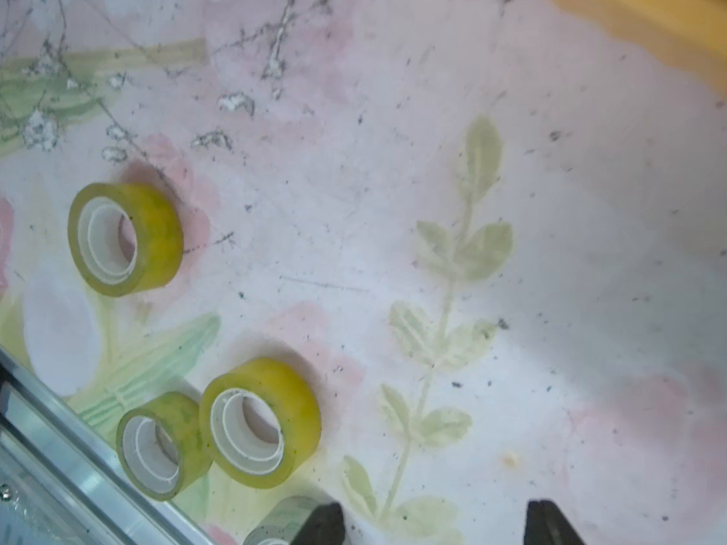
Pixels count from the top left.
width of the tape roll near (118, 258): 0.05 meters
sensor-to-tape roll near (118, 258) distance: 0.20 meters
